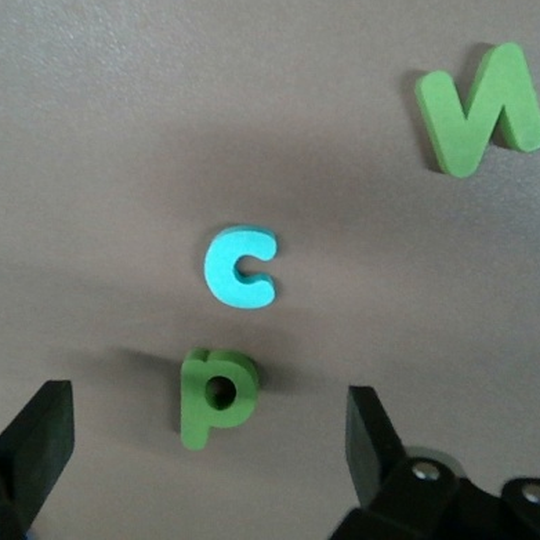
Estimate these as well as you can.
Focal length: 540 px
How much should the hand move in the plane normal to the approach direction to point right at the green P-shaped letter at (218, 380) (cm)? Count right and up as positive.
[0.2, 0.6]
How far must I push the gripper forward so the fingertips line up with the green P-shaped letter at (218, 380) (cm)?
1.4
